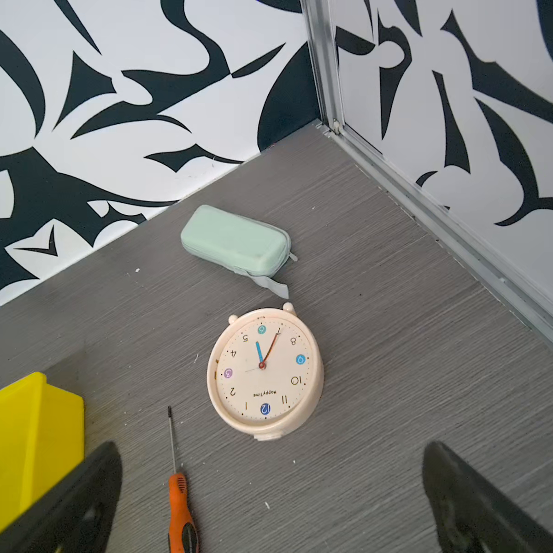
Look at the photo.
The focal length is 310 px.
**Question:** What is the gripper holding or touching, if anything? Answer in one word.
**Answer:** Nothing

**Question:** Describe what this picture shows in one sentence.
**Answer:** A round cream-coloured clock, a pale green zippered case, an orange and black screwdriver and part of a yellow container sit on a grey wood-grain surface, with black-and-white patterned panels behind them.

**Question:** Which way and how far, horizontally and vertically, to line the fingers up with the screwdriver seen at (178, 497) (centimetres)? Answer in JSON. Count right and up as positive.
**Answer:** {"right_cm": -9.8, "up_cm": -22.6}

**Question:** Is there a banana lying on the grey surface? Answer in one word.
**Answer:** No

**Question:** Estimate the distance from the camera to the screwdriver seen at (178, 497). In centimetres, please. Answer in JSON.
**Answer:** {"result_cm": 29.8}

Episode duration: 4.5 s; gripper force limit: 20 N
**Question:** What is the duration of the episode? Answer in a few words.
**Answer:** 4.5 s

